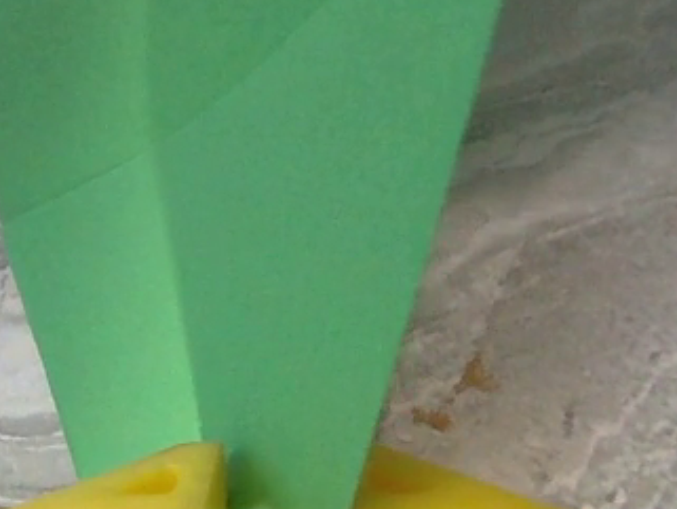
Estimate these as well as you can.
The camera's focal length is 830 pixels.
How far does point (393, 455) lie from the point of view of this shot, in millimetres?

Point (393, 455) lies at roughly 89 millimetres from the camera.

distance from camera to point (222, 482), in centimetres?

The distance between the lens and point (222, 482) is 8.9 centimetres.

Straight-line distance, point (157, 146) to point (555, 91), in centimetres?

A straight line from point (157, 146) to point (555, 91) would be 4.9 centimetres long.

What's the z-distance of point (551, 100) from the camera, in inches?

Seen from the camera, point (551, 100) lies at a depth of 4.0 inches.

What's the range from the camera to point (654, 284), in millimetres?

Point (654, 284) is at a depth of 101 millimetres.

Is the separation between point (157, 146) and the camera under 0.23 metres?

Yes.

